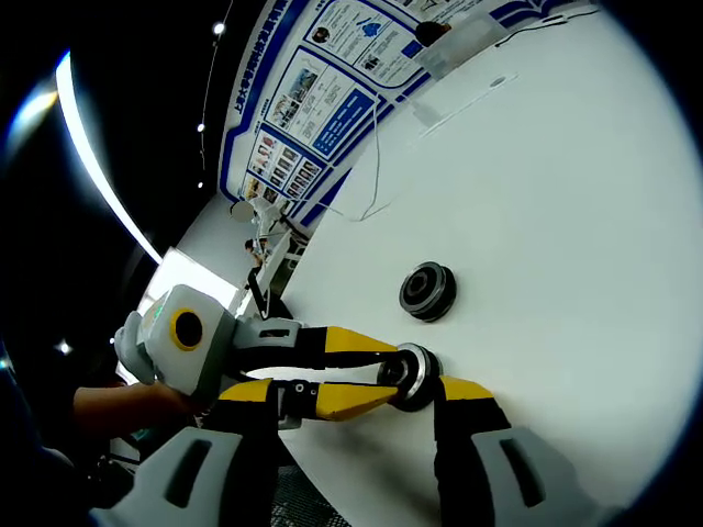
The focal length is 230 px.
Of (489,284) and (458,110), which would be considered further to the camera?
(458,110)

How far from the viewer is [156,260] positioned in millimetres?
2830

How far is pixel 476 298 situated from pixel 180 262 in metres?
4.531

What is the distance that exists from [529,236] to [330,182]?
10.426 feet

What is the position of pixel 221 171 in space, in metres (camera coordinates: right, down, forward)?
(-2.372, -1.765, 3.316)

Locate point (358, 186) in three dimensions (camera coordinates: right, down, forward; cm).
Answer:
(0.8, -24.7, 63.5)

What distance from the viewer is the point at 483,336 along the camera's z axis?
0.385 ft

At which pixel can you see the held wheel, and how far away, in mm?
(411, 371), 123 mm

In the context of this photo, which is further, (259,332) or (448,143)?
(448,143)

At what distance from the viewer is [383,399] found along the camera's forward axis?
11.9cm

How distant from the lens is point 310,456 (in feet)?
0.556

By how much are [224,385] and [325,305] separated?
0.716ft

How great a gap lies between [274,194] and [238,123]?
4.618ft

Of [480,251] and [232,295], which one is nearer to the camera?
[480,251]

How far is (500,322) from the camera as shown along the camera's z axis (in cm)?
11.2

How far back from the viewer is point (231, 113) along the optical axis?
2222 mm

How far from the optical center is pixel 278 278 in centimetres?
221.9

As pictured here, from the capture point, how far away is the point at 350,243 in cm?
41.1
